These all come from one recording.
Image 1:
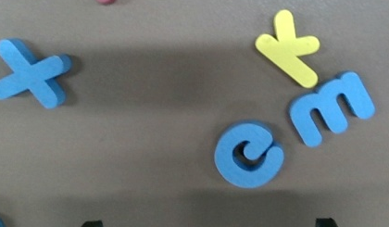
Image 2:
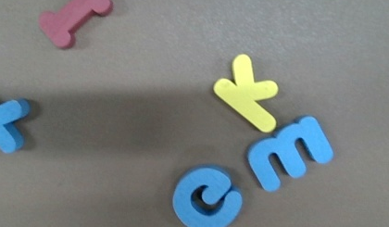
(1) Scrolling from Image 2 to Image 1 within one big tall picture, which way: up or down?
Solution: down
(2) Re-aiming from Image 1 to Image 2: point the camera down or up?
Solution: up
